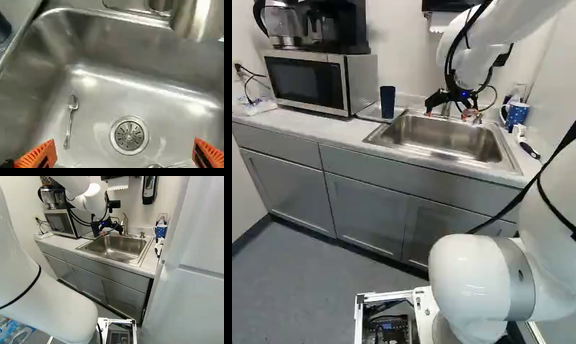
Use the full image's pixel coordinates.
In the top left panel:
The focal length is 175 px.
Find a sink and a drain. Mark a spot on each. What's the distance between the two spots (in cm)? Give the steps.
Sink: at (182, 96), depth ~ 52.0 cm
Drain: at (130, 135), depth ~ 50.1 cm
Gap across the image ~ 19.1 cm
Depth gap = 52.0 - 50.1 = 1.9 cm
Distance = sqrt(gap across the image**2 + depth gap**2) = sqrt(19.1**2 + 1.9**2) = 19.2 cm
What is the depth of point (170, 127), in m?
0.501
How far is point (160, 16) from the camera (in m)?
0.368
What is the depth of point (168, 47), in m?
0.411
